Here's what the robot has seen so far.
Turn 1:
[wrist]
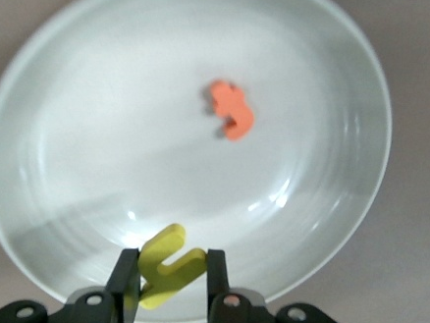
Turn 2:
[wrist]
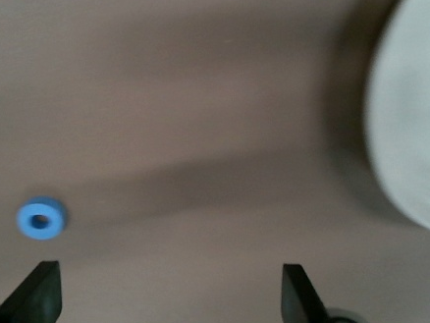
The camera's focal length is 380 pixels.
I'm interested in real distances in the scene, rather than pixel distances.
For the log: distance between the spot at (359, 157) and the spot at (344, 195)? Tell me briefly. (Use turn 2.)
Just about 2.7 centimetres.
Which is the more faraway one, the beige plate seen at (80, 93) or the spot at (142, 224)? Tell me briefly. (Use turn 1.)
Farther: the spot at (142, 224)
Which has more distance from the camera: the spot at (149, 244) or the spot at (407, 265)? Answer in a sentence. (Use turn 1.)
The spot at (407, 265) is the more distant one.
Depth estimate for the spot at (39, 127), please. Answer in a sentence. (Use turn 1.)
It's roughly 16.9 centimetres from the lens.
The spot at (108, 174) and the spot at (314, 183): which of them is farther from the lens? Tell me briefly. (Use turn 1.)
The spot at (314, 183).
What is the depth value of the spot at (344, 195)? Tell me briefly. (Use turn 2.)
Approximately 24.7 centimetres.
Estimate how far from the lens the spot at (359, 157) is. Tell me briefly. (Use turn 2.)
Around 23.6 centimetres.
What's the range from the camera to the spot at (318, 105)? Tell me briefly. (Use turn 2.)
Depth: 21.7 centimetres.
